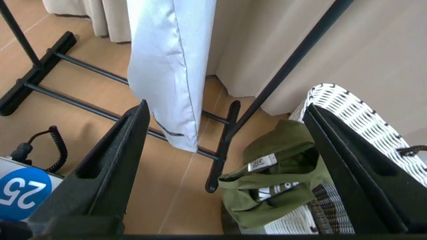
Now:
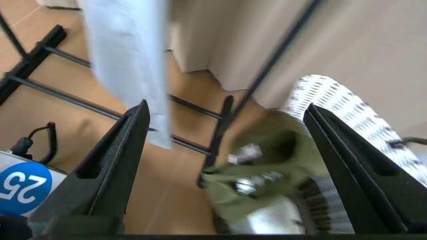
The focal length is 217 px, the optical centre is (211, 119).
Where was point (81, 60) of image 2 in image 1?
[91, 66]
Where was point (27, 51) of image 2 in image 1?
[39, 58]
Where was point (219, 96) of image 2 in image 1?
[226, 101]
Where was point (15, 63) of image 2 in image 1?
[27, 69]
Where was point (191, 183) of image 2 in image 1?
[200, 188]
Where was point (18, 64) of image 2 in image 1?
[30, 70]
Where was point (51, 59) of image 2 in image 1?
[61, 65]
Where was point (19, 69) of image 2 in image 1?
[31, 76]
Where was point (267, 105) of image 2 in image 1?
[273, 112]
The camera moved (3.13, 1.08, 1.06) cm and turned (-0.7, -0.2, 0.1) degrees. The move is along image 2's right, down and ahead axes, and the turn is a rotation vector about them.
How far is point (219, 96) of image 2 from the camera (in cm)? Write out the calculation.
Match in image 1: (226, 101)
Lens distortion: small
With the camera's turn undone = (226, 101) rotated by (0.7, 0.2, -0.1) degrees = (227, 98)
Disparity in x = 227 − 219 = 8 px, too small to triangulate
Estimated depth ≈ 87.9 cm
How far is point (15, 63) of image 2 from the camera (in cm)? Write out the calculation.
Match in image 1: (27, 69)
Lens distortion: too large to triangulate
Estimated depth ≈ 72.8 cm
